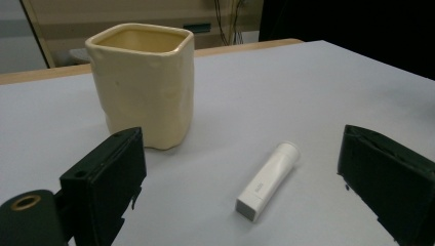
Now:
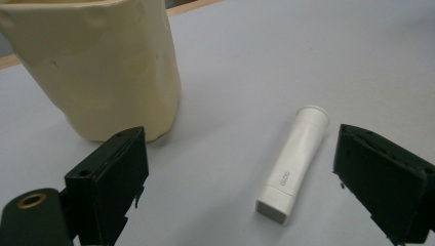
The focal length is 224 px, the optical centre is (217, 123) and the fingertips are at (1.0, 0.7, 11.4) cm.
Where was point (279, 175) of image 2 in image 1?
[255, 184]
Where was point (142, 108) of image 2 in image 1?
[165, 122]
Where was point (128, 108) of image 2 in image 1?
[156, 120]
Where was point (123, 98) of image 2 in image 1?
[154, 113]
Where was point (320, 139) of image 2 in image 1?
[291, 168]
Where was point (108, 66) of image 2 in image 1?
[151, 90]
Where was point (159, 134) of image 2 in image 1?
[171, 145]
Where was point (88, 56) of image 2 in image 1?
[141, 83]
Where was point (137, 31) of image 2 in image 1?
[176, 72]
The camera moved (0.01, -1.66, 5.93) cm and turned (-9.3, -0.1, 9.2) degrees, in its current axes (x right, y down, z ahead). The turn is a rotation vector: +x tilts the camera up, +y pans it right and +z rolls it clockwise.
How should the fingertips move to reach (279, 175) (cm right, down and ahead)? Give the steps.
In image 1: (255, 184)
Lens distortion: small
Corrected for the turn = (255, 184) rotated by (9.3, 0.1, -9.2) degrees = (260, 140)
Parallax in y = 140 - 175 = -35 px
Pixels from centre = 140 - 123 = 17 px
Depth = (focal length · move down - pixels from centre · move ahead) / parallax = (224 · (-1.66) - 17 · 5.93) / (-35) = (-371.84 - 100.81) / (-35) = -472.65 / (-35) = 13.5 cm
Right of the camera = (x - centre x) · depth / focal length = (279 - 217) · 13.5 / 224 = 3.7 cm
Down from the camera = (y - centre y) · depth / focal length = (175 - 123) · 13.5 / 224 = 3.1 cm
From the fingertips = (right, down, depth) - fingertips = (3.7, 3.1, 13.5) - (1.0, 0.7, 11.4) = (2.7, 2.4, 2.1) cm
If I closed now, would that point be between the fingertips? no
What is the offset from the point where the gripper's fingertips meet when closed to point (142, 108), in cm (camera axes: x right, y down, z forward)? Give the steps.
In image 1: (165, 122)
Lens distortion: small
Corrected for the turn = (165, 122) rotated by (9.3, 0.1, -9.2) degrees = (162, 94)
Parallax in x = 162 - 142 = 20 px
Pixels from centre = 162 - 217 = -55 px
Depth = (focal length · move right - pixels from centre · move ahead) / parallax = (224 · 0.01 - (-55) · 5.93) / 20 = (2.24 - (-326.15)) / 20 = 328.39 / 20 = 16.4 cm
Right of the camera = (x - centre x) · depth / focal length = (142 - 217) · 16.4 / 224 = -5.5 cm
Down from the camera = (y - centre y) · depth / focal length = (108 - 123) · 16.4 / 224 = -1.1 cm
From the fingertips = (right, down, depth) - fingertips = (-5.5, -1.1, 16.4) - (1.0, 0.7, 11.4) = (-6.5, -1.8, 5.0) cm
If I closed now, would that point be between the fingertips? no
